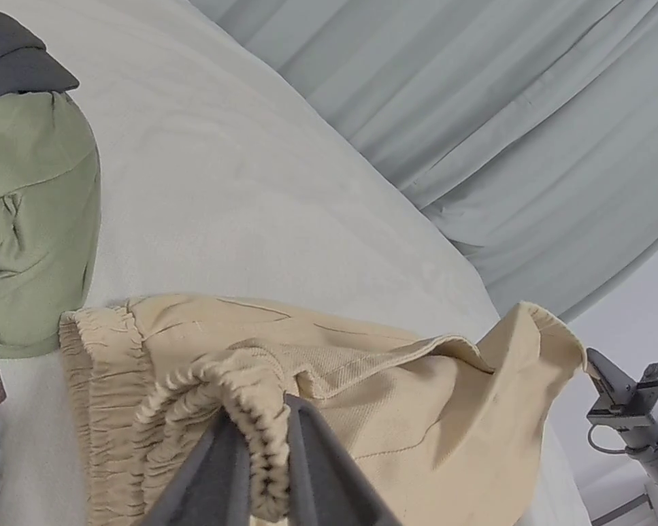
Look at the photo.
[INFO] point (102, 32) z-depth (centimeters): 29.6
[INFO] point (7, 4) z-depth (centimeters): 18.3
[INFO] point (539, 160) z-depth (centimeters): 126.1
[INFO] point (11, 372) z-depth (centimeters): 10.7
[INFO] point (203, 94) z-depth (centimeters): 41.3
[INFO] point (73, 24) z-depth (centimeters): 25.7
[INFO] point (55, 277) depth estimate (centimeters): 12.4
